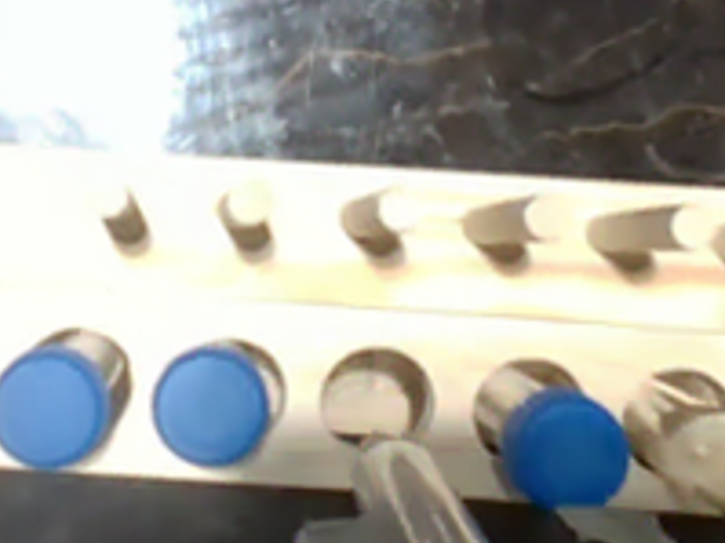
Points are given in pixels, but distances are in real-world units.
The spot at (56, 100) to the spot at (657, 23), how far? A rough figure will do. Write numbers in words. Fifteen centimetres
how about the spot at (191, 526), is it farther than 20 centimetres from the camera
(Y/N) Y
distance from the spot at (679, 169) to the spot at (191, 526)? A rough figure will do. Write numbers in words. Fifteen centimetres
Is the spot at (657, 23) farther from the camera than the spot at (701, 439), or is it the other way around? The spot at (657, 23)
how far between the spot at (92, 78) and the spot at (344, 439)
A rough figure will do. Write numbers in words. Twelve centimetres
